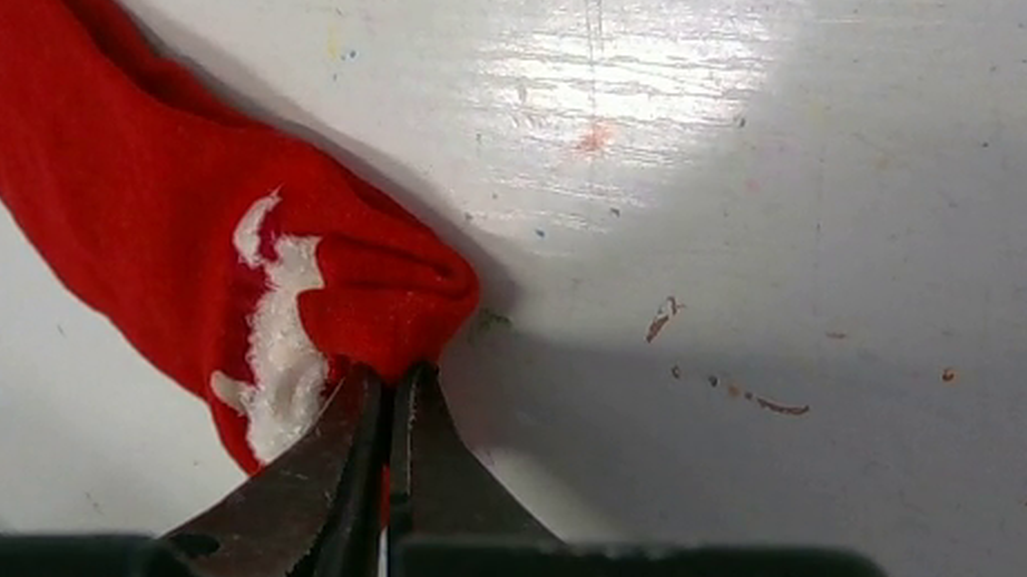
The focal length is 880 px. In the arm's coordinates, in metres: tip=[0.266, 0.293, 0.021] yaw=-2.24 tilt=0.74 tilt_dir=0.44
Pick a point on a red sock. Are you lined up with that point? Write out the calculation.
Red sock: at (252, 268)
Spot straight below the gripper: (433, 356)
Error right in the picture ≈ -0.034 m
Error up in the picture ≈ 0.012 m
Picture right, in the arm's axes = (cos(yaw), sin(yaw)) = (cos(-2.24), sin(-2.24)) = (-0.620, -0.784)
Picture up, in the arm's axes = (-sin(yaw), cos(yaw)) = (0.784, -0.620)
Move = error right × picture right + error up × picture up = -0.034 × (-0.620, -0.784) + 0.012 × (0.784, -0.620) = (0.030, 0.019) m
New position = tip + move = (0.266, 0.293) + (0.030, 0.019) = (0.296, 0.312) m
Length of the move = √(0.030² + 0.019²) = 0.036 m
Lined up (within 0.02 m)? 0.036 ≥ 0.02, so no
